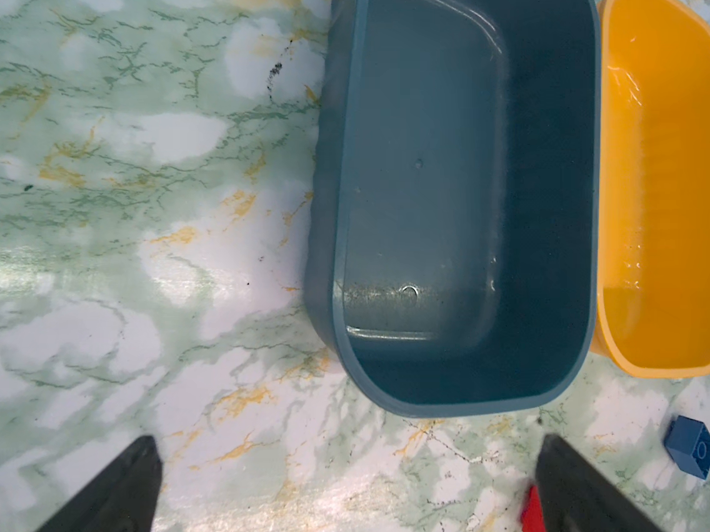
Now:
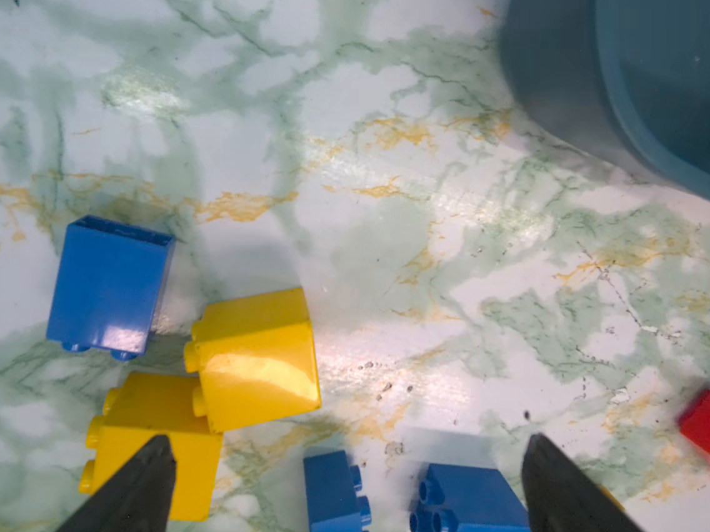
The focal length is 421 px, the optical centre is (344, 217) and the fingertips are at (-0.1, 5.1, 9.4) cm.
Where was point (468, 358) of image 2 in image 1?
out of view
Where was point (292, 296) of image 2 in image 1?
out of view
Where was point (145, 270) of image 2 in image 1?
out of view
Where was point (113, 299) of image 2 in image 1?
out of view
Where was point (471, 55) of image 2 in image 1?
[287, 321]
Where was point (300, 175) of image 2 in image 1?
[166, 468]
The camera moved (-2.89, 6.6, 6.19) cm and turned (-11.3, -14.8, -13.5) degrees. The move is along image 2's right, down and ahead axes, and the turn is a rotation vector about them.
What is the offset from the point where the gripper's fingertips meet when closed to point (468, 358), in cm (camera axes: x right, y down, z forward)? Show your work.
Match in image 1: out of view, so can't triangulate
Depth by eye: about 19.5 cm
Right of the camera: about 5.7 cm
Down from the camera: about 6.1 cm
From the fingertips = (right, down, depth) - fingertips = (5.7, 6.1, 19.5) - (-0.1, 5.1, 9.4) = (5.8, 1.0, 10.1) cm
Between the fingers? no
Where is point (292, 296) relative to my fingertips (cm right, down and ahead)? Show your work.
Match in image 1: out of view, so can't triangulate
Depth by eye: about 16.5 cm
Right of the camera: about -2.1 cm
Down from the camera: about 2.9 cm
From the fingertips = (right, down, depth) - fingertips = (-2.1, 2.9, 16.5) - (-0.1, 5.1, 9.4) = (-2.0, -2.2, 7.1) cm
Between the fingers? no
